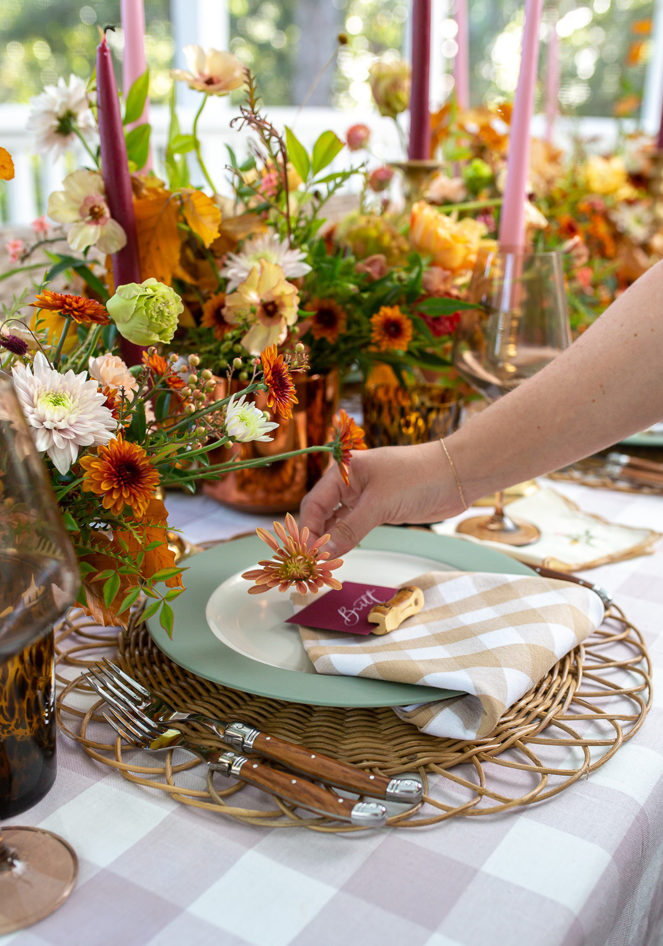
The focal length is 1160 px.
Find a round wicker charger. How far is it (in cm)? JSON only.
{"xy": [378, 734], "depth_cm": 67.7}
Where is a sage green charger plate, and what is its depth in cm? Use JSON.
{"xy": [244, 605], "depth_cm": 79.2}
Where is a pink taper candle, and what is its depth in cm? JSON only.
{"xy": [117, 181], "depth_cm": 80.7}
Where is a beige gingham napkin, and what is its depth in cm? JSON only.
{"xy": [466, 645], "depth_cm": 71.7}
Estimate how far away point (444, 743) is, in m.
0.671
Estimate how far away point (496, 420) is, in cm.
82.4
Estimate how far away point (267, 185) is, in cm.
94.4
